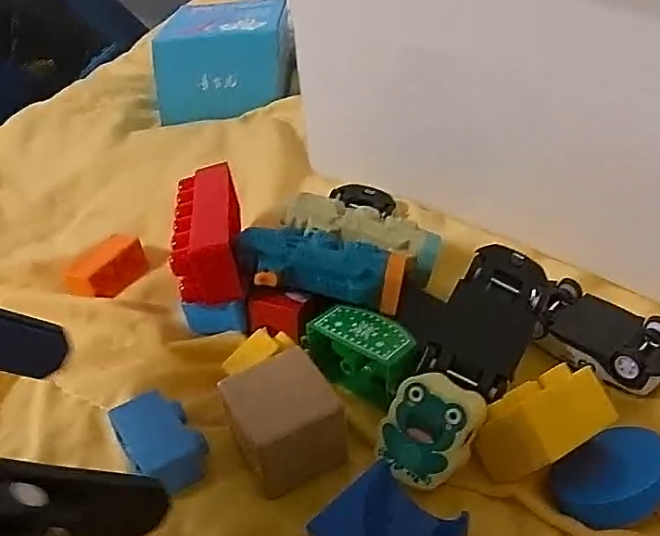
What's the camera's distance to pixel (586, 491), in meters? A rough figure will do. 0.17 meters
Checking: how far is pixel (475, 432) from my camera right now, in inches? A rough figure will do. 7 inches
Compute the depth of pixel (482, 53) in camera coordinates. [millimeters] 248 millimeters
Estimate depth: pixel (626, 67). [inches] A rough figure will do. 8 inches
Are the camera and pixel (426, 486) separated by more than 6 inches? Yes
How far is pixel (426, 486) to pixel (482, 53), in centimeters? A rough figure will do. 16 centimeters
